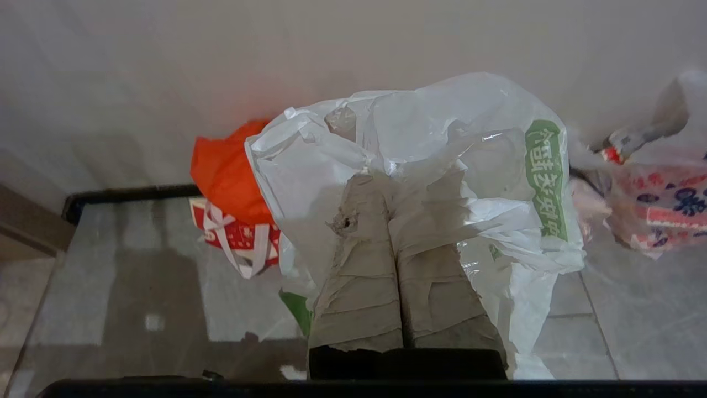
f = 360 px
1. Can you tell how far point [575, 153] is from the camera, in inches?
Depth: 30.3 in.
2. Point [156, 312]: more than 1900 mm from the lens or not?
No
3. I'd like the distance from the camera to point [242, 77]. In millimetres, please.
Roughly 614 mm from the viewpoint.
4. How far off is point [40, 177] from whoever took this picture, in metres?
It's about 0.817 m away.
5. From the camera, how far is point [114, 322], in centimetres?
Point [114, 322] sits about 77.9 cm away.
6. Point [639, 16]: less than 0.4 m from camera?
No
